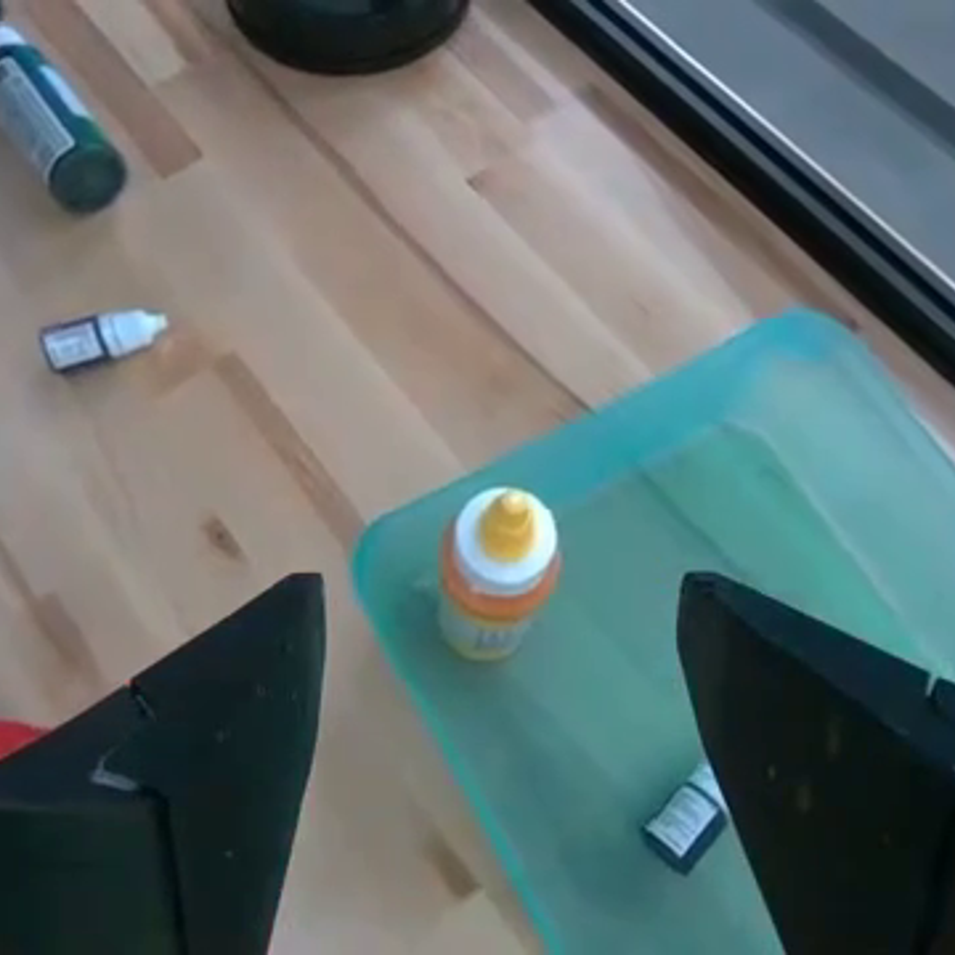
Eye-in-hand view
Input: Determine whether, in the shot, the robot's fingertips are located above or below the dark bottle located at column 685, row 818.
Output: above
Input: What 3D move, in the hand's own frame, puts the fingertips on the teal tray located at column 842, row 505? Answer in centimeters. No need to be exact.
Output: right: 15; down: 7; forward: 22
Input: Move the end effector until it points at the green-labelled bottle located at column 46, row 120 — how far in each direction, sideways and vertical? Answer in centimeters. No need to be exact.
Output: left: 18; up: 7
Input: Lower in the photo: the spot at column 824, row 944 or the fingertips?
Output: the spot at column 824, row 944
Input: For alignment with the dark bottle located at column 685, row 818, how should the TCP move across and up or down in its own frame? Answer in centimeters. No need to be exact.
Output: right: 7; down: 15
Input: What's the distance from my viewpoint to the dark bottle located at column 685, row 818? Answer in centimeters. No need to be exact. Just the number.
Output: 28
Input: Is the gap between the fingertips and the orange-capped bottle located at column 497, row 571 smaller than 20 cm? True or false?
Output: true
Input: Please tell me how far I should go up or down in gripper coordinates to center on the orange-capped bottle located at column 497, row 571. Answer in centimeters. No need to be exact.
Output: down: 5
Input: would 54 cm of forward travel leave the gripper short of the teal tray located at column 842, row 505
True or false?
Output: false
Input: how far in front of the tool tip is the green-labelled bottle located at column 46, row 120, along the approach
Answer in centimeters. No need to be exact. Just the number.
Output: 30
